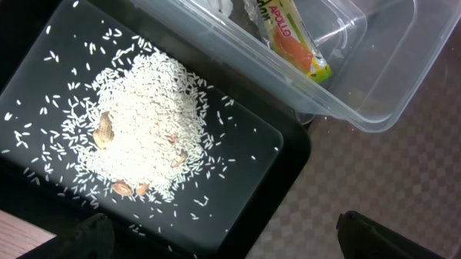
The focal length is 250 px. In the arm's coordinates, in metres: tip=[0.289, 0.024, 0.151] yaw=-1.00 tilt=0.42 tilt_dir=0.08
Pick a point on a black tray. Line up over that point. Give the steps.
Black tray: at (11, 31)
Spot straight below the gripper: (189, 158)
Offset right in the picture ≈ -0.144 m
Offset up in the picture ≈ 0.109 m
Picture right, in the arm's axes = (cos(yaw), sin(yaw)) = (cos(-1.00), sin(-1.00)) = (0.540, -0.841)
Picture up, in the arm's axes = (-sin(yaw), cos(yaw)) = (0.841, 0.540)
Move = offset right × picture right + offset up × picture up = -0.144 × (0.540, -0.841) + 0.109 × (0.841, 0.540) = (0.014, 0.180) m
Target = tip + move = (0.289, 0.024) + (0.014, 0.180) = (0.303, 0.204) m
Distance to move = √(0.014² + 0.180²) = 0.181 m
Lined up before moving (within 0.02 m)? 0.181 ≥ 0.02, so no
